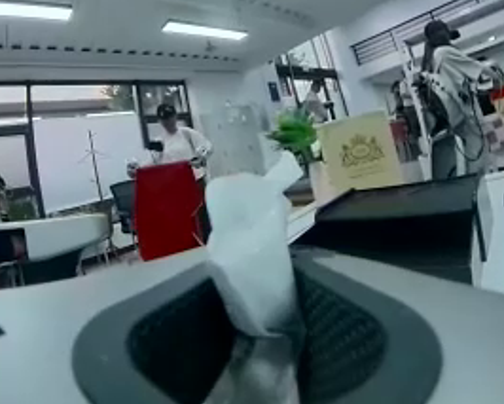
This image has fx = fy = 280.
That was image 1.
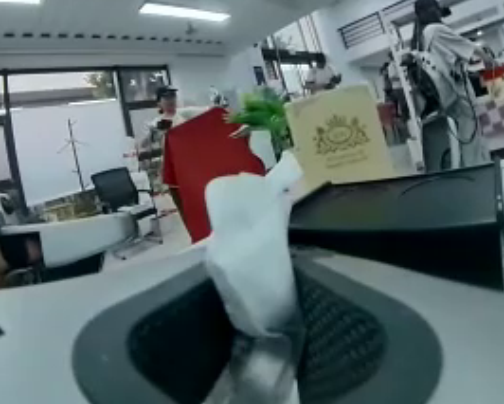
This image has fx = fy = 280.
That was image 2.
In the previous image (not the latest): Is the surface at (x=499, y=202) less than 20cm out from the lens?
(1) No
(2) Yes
1
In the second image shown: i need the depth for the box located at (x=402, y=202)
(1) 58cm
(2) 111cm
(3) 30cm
3
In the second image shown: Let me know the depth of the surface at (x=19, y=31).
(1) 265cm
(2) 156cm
1
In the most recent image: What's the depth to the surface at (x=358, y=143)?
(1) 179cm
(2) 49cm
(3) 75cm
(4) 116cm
2
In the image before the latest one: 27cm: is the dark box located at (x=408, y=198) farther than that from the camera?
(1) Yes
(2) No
1
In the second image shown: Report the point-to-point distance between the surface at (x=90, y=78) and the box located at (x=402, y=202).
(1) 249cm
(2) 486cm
2
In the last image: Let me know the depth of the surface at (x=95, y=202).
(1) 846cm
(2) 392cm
2
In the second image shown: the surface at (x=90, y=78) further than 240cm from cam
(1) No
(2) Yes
2
